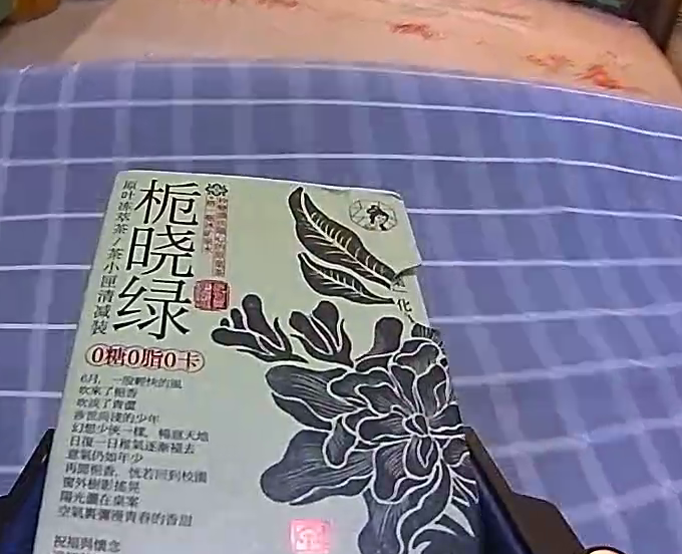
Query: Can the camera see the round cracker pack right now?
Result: no
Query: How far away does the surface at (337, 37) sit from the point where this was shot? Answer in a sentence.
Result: The surface at (337, 37) sits 1512 mm from the camera.
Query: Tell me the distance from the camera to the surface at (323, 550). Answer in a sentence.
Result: The range from the camera to the surface at (323, 550) is 87 mm.
